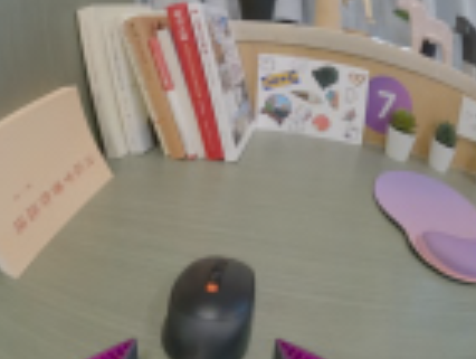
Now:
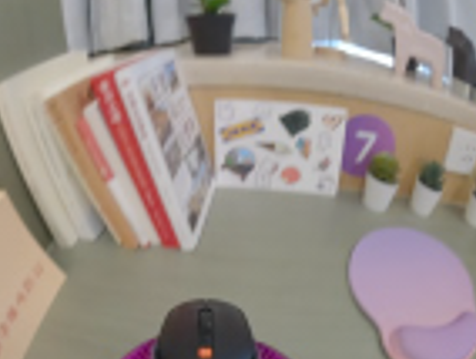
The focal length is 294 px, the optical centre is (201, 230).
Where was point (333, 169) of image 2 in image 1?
[358, 121]
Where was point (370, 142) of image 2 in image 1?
[390, 101]
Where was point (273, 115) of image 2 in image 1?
[307, 69]
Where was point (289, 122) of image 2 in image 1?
[320, 76]
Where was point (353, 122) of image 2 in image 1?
[375, 82]
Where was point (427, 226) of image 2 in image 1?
[444, 178]
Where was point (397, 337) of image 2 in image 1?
[424, 239]
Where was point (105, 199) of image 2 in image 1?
[162, 108]
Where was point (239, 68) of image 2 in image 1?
[279, 30]
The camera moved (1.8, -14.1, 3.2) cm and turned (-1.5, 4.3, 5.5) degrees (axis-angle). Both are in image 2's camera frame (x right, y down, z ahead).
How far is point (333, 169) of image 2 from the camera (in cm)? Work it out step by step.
In image 1: (358, 121)
Lens distortion: too large to triangulate
Depth ≈ 44.7 cm
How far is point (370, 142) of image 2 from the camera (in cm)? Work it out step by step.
In image 1: (390, 101)
Lens distortion: too large to triangulate
Depth ≈ 41.6 cm
